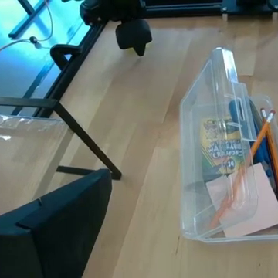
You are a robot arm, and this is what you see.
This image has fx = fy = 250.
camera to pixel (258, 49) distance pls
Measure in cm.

~46.8 centimetres

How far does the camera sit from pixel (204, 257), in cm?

~30.1 centimetres

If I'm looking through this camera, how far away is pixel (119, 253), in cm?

~34.0 centimetres

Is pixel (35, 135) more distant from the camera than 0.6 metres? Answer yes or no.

No

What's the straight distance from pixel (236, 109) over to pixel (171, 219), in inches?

~7.3 inches

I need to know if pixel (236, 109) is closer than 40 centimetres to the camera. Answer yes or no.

Yes

